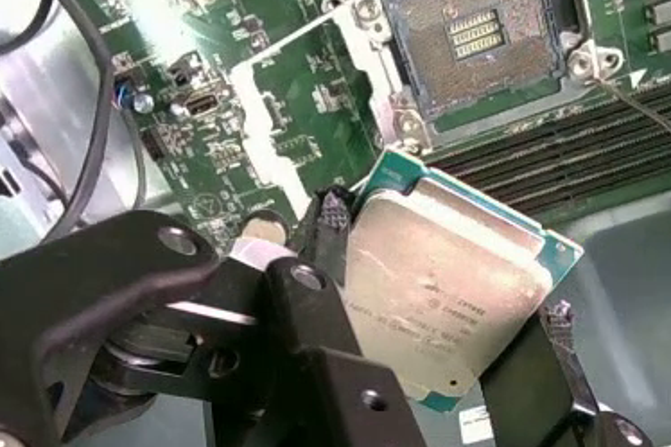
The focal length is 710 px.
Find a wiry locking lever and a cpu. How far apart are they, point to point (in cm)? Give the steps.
Wiry locking lever: at (653, 110), depth ≈ 28.6 cm
Cpu: at (447, 298), depth ≈ 15.2 cm
Gap in the image plane ≈ 12.5 cm
Depth gap = 28.6 − 15.2 = 13.4 cm
Total distance = √(gap in the image plane² + depth gap²) = √(12.5² + 13.4²) = 18.3 cm
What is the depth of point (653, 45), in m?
0.27
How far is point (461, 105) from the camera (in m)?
0.28
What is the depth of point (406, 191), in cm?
14.4
